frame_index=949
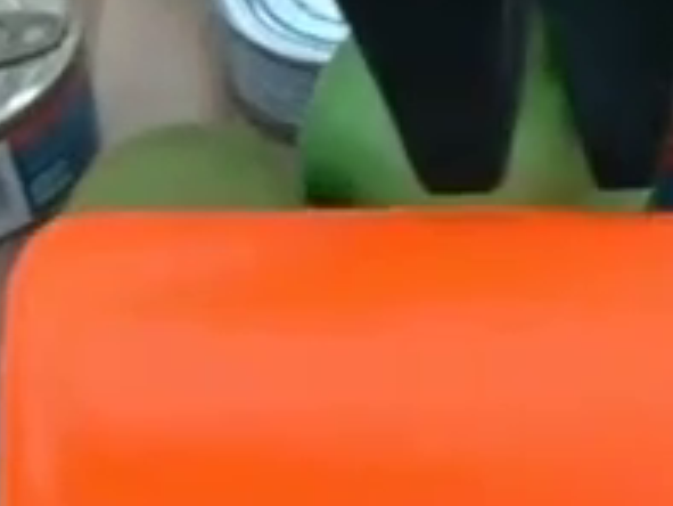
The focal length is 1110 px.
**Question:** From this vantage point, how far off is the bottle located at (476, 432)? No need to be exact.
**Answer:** About 15 cm.

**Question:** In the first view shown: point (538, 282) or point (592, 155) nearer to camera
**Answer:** Point (538, 282).

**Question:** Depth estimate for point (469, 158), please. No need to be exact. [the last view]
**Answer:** About 15 cm.

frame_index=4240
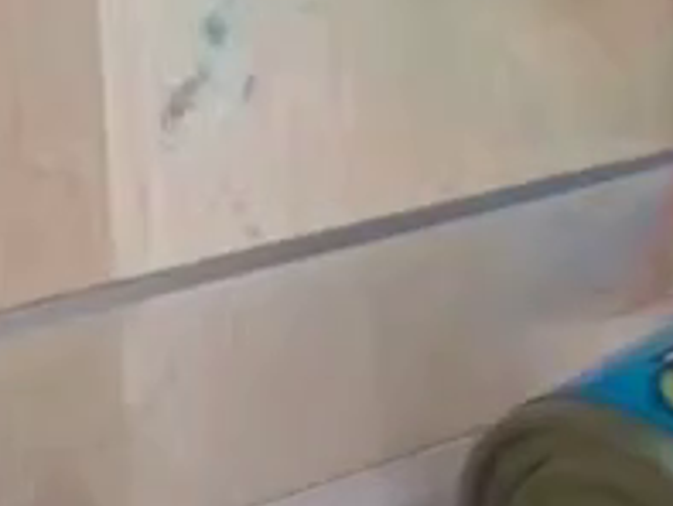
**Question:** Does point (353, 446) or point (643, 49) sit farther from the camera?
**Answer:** Point (643, 49).

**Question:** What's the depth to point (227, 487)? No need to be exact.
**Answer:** About 18 cm.

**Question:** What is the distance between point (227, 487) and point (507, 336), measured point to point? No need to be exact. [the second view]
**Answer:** About 6 cm.

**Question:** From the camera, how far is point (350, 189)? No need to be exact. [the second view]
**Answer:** About 22 cm.

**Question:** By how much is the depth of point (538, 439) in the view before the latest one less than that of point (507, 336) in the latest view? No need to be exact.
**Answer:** 7 cm.

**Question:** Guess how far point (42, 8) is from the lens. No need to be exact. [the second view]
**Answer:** About 21 cm.

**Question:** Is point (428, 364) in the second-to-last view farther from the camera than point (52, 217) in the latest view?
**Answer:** No.

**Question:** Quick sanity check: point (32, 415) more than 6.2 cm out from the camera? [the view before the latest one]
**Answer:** Yes.

